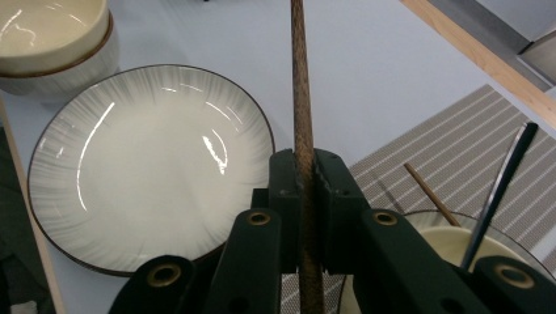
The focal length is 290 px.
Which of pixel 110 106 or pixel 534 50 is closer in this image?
pixel 110 106

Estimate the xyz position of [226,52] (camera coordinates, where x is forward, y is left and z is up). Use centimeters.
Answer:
(33.4, 6.0, 12.2)

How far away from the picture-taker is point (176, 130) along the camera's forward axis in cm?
26.3

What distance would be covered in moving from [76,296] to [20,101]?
0.654 ft

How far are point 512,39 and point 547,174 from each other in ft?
5.015

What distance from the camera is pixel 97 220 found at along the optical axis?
0.701 feet

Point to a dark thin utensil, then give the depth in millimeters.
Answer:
[501, 187], 172 millimeters

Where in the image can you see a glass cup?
[459,241]

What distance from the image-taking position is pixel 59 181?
0.712 feet

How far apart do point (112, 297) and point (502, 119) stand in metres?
0.430

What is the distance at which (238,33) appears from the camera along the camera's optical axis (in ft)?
1.152

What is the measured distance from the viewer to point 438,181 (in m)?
0.282

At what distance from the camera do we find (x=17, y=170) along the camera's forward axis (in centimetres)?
25.1

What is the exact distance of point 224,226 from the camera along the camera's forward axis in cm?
21.8

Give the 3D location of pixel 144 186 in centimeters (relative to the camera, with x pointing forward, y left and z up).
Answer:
(23.6, 11.0, -2.5)

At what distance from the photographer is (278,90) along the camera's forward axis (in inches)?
12.38

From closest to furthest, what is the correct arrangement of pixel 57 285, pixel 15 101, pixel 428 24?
pixel 57 285
pixel 15 101
pixel 428 24

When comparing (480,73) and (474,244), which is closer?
(474,244)

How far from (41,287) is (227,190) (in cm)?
20.7
